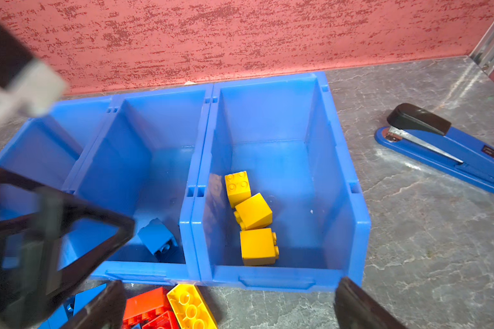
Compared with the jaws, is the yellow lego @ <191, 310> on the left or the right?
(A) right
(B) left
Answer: B
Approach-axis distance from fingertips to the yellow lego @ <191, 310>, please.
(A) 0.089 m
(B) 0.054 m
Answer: A
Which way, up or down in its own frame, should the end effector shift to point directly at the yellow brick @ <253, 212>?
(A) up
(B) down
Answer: B
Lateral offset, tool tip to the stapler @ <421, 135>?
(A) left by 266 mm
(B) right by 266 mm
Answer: B
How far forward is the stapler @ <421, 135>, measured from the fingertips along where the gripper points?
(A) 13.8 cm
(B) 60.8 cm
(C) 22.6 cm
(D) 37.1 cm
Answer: C
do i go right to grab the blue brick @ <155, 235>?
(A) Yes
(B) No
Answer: B
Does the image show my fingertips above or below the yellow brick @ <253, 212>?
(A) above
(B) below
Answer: B
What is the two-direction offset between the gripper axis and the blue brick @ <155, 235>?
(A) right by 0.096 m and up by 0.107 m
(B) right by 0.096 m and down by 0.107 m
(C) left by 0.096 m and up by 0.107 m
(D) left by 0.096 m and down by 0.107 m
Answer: D
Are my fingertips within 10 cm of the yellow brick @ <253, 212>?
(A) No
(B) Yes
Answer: A
